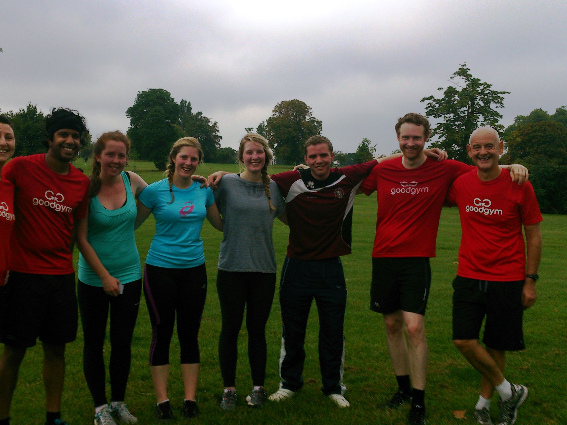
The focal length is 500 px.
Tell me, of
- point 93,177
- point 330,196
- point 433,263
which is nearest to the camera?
point 93,177

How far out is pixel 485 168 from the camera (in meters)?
4.36

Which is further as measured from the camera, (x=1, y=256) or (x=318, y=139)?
(x=318, y=139)

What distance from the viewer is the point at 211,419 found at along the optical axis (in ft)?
13.8

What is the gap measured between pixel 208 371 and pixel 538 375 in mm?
3543

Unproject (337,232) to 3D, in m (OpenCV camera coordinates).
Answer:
(0.51, 0.18, 4.77)

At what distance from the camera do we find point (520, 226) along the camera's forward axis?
4.31 metres

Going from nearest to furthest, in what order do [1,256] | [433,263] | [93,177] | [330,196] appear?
[1,256] < [93,177] < [330,196] < [433,263]

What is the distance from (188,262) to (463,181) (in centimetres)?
253

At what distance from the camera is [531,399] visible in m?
4.85

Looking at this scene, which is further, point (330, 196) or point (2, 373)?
point (330, 196)

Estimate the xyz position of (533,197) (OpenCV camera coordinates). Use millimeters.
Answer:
(2073, -126, 4302)

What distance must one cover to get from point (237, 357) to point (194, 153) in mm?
2226

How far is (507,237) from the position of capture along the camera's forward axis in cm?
428

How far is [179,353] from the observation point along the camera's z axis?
19.9 feet

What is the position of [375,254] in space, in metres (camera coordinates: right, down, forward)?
(0.84, 0.39, 4.67)

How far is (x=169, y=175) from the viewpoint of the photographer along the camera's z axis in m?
4.37

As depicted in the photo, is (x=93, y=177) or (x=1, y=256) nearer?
(x=1, y=256)

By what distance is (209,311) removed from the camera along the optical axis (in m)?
7.96

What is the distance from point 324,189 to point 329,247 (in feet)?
1.80

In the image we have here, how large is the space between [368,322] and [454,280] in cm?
331

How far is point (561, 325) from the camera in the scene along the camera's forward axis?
760 cm

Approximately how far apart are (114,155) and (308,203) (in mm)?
1805
